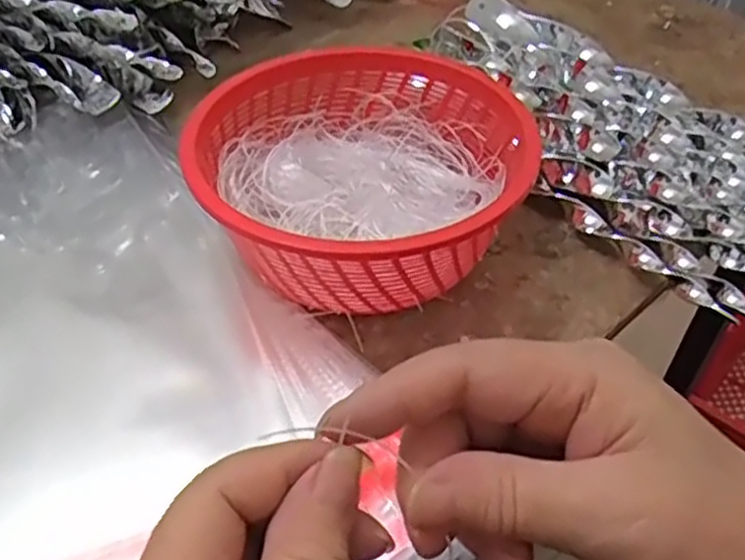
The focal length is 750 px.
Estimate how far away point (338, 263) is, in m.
0.38
